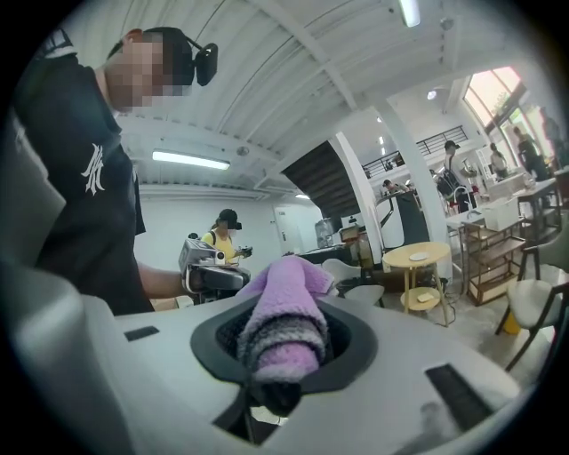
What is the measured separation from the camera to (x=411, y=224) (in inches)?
59.12

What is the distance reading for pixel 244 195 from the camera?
3.140 metres

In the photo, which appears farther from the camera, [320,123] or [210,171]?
[210,171]

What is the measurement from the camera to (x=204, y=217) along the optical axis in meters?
2.540

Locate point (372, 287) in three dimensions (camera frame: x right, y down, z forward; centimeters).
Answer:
(82.6, 59.7, 107.7)

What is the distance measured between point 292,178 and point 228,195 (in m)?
1.550

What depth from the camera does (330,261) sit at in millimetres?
1249

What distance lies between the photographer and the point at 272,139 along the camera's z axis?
80.77 inches

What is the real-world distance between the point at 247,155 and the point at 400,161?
5649mm

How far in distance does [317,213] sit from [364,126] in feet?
10.190

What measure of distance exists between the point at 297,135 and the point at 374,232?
2058mm

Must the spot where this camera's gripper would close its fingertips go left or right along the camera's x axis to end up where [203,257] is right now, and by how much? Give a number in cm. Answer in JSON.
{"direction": "left", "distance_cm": 16.0}

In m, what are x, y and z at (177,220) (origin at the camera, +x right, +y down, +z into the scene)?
(-2.061, -0.071, 2.161)

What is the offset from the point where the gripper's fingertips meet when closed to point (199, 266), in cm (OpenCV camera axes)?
(-15.0, 2.3, 11.0)

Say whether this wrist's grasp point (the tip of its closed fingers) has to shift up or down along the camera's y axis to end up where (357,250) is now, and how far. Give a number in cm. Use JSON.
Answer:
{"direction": "down", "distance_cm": 28.1}

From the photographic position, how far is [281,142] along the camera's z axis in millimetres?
2198

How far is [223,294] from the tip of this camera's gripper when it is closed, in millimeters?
182

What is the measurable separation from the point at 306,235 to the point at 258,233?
5.375 ft

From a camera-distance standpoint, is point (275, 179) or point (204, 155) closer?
point (204, 155)

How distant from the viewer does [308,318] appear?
6.4 cm

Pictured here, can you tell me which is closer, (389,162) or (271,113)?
(271,113)

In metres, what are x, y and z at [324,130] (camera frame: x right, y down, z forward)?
(0.603, -1.451, 1.778)

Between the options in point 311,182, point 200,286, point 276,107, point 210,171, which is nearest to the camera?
point 200,286

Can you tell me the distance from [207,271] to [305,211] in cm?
432.9

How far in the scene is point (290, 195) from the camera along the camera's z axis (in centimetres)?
416.8

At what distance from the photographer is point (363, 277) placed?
118.8 centimetres

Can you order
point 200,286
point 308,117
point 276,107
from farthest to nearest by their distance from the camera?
point 308,117, point 276,107, point 200,286
